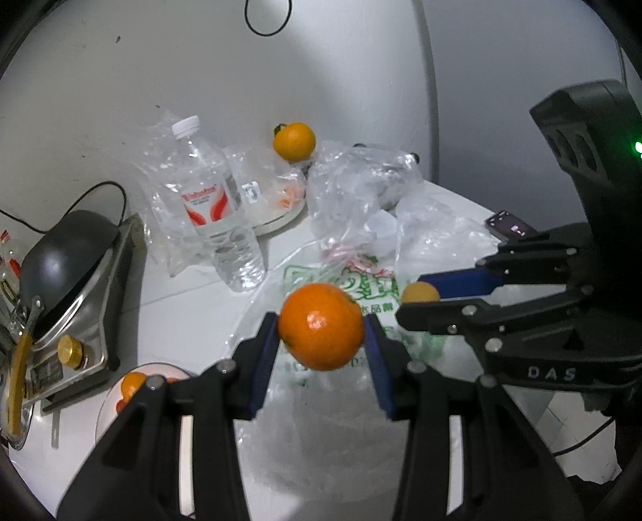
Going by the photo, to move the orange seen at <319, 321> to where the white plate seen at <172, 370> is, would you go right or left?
left
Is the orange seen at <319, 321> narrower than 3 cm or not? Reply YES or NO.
NO
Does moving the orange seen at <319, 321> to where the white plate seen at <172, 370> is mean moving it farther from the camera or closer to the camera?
farther
